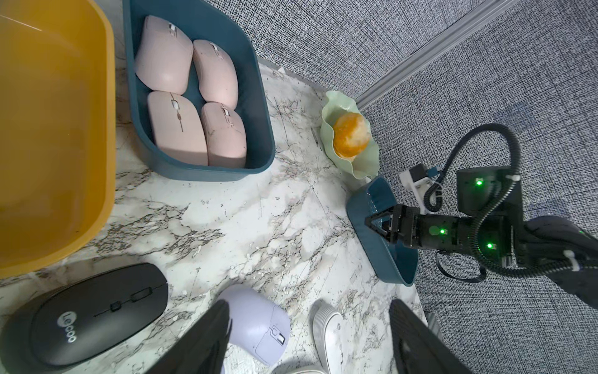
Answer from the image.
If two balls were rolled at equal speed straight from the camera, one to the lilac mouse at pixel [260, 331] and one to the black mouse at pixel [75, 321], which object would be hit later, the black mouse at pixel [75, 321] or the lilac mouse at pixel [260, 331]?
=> the lilac mouse
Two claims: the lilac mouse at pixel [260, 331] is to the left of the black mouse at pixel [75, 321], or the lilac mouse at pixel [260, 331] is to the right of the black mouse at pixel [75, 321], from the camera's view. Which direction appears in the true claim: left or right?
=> right
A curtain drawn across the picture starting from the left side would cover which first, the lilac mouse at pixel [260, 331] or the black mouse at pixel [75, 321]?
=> the black mouse
